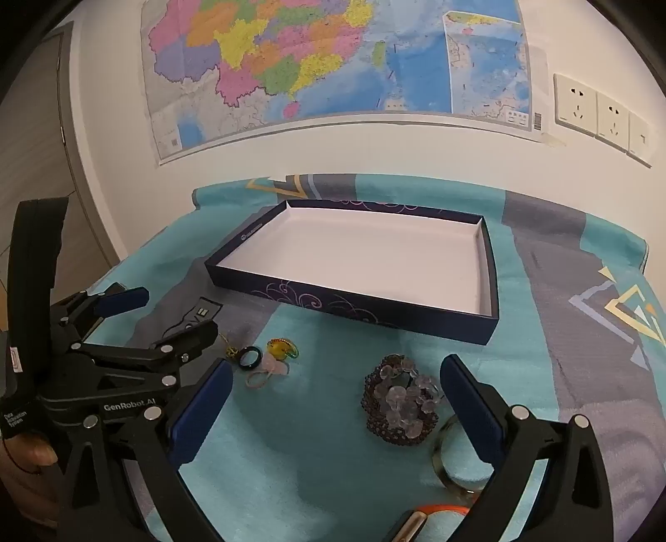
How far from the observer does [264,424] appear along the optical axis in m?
0.152

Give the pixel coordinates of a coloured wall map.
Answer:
[333,58]

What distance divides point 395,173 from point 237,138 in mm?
342

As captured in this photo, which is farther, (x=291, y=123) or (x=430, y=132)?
(x=291, y=123)

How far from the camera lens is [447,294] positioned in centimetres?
22.6

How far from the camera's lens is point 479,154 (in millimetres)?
313

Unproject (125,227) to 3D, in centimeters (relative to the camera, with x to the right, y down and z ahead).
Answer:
(-103.3, -29.9, 91.4)

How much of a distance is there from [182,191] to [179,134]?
0.589ft

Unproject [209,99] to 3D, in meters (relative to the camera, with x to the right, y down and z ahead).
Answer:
(-0.279, -0.422, 0.402)

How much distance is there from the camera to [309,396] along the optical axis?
16.7 cm

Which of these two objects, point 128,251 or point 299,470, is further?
point 128,251

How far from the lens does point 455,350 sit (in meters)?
0.179

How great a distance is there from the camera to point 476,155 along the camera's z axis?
31.7 cm

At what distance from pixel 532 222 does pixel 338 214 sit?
32.2 cm

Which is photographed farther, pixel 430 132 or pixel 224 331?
pixel 430 132

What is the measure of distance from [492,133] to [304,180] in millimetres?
342

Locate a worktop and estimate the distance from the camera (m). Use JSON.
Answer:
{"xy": [291, 459], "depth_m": 0.132}

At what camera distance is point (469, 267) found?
253 millimetres

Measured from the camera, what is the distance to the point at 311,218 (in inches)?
15.03
